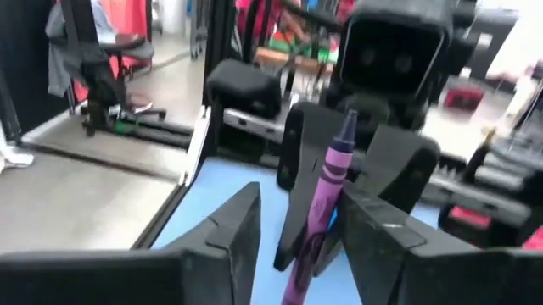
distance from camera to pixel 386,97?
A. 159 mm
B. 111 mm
A
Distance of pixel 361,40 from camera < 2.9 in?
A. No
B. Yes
A
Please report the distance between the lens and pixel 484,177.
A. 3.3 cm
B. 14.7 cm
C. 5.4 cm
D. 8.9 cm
B
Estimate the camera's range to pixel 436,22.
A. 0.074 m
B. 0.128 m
B
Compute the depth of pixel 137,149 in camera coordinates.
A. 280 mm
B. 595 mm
B
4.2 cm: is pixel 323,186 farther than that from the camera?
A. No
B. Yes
B
